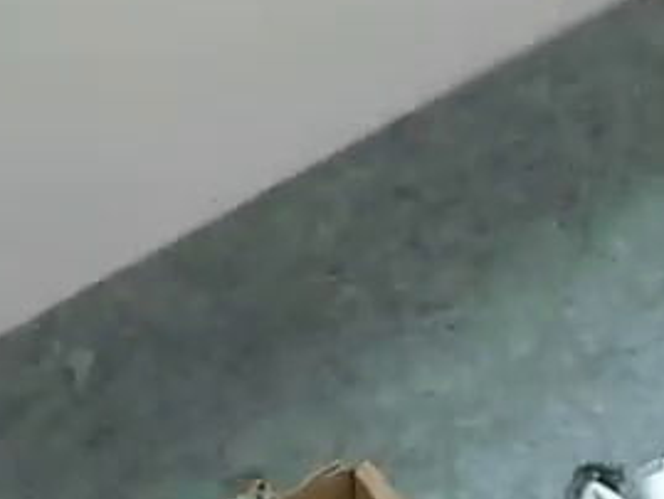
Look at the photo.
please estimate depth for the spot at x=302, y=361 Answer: 43.0 cm
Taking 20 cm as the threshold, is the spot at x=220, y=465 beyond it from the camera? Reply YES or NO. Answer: YES
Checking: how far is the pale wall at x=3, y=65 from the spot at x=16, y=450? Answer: 14.4 cm
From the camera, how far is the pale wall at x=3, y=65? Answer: 39.9 cm
